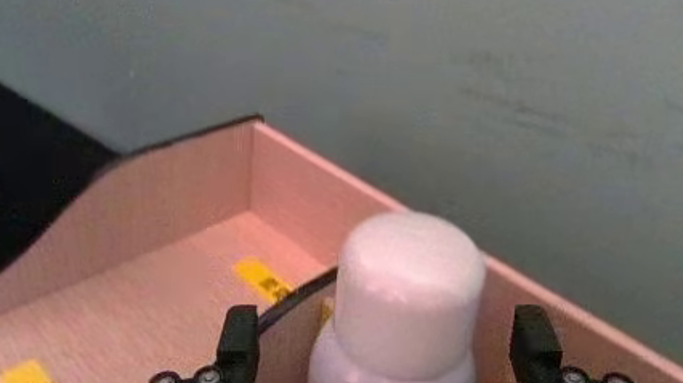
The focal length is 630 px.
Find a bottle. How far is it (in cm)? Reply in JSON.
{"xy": [390, 374], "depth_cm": 14.8}
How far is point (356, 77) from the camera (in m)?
0.371
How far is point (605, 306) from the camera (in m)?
0.321
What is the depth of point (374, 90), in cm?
36.6
